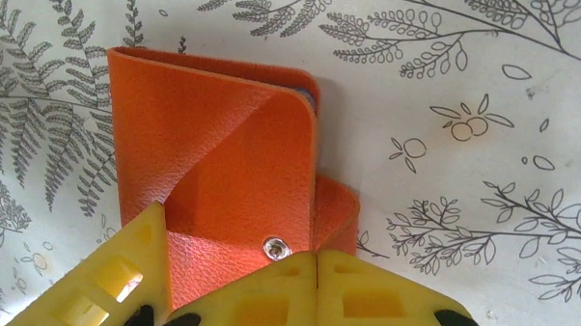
To line the gripper up with the orange card holder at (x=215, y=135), it needs to move 1.1 inches left.
To line the gripper up with the orange card holder in its own frame, it must move 1.0 inches up.
Ignoring sideways offset, the orange card holder is ahead of the fingertips along the gripper's axis by 1.0 inches.
